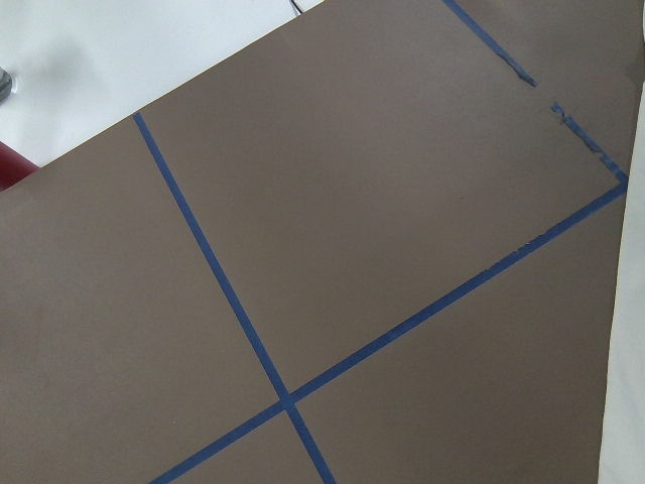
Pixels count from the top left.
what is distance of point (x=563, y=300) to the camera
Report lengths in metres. The camera is 0.442 metres from point (x=563, y=300).
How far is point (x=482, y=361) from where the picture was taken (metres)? 0.435 metres from the camera.
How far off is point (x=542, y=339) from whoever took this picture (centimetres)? Close to 43.4 centimetres.
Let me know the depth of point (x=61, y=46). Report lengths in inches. That's 31.0 inches.
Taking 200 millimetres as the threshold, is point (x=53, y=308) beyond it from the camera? Yes
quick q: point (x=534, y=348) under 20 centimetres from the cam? No
